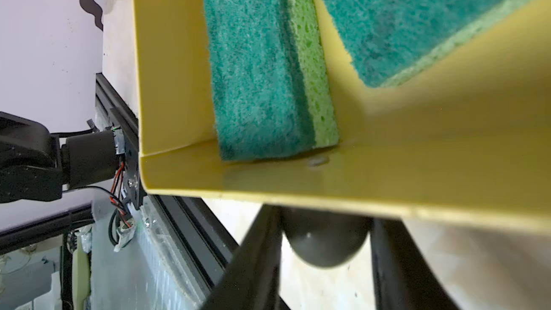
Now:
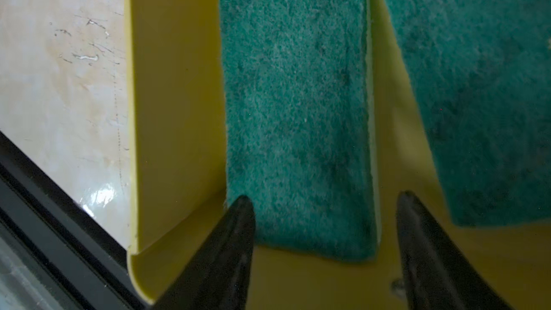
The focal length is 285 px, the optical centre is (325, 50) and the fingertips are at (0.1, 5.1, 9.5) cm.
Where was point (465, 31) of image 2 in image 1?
out of view
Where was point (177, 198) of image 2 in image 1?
[180, 127]
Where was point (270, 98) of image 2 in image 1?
[229, 28]
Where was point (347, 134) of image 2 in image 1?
[270, 33]
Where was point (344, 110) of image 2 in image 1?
[267, 13]
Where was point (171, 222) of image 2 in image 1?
[173, 143]
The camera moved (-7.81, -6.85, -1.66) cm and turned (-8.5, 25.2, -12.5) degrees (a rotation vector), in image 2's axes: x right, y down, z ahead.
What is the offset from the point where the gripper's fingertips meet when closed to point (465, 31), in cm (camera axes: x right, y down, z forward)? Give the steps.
Match in image 1: out of view, so can't triangulate
Depth by eye ≈ 10.1 cm
Right of the camera = (x - centre x) · depth / focal length = (465 - 325) · 10.1 / 285 = 5.0 cm
Down from the camera = (y - centre y) · depth / focal length = (31 - 50) · 10.1 / 285 = -0.7 cm
Offset = (right, down, depth) - fingertips = (5.0, -0.7, 10.1) - (0.1, 5.1, 9.5) = (4.9, -5.8, 0.6) cm
Between the fingers? no
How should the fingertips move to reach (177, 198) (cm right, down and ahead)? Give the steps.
Match in image 1: (180, 127)
Lens distortion: small
Without the rotation = (180, 127) rotated by (8.5, -25.2, 12.5) degrees = (-50, 43)
Shift in x = -50 - 177 = -227 px
Pixels from centre = -50 - 325 = -375 px
Depth = (focal length · move right - pixels from centre · move ahead) / shift = (285 · (-7.81) - (-375) · (-1.66)) / (-227) = (-2225.85 - 622.5) / (-227) = -2848.35 / (-227) = 12.5 cm
Right of the camera ≈ -6.4 cm
Down from the camera ≈ 6.1 cm
Offset = (right, down, depth) - fingertips = (-6.4, 6.1, 12.5) - (0.1, 5.1, 9.5) = (-6.5, 1.0, 3.0) cm
Between the fingers? no
